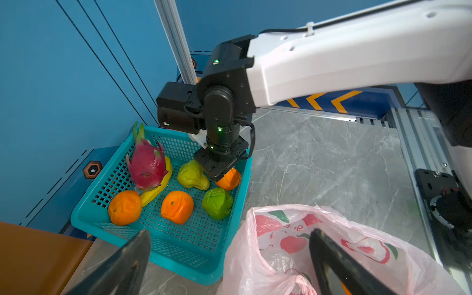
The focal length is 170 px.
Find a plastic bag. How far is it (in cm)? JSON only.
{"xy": [261, 262], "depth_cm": 19.3}
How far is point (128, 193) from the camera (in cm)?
41.0
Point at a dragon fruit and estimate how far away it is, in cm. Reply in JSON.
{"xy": [146, 166], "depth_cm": 39.6}
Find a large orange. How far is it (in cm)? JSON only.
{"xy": [125, 207], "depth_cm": 39.1}
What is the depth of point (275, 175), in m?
0.460
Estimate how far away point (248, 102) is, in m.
0.182
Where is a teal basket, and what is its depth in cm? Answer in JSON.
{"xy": [189, 247], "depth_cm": 38.3}
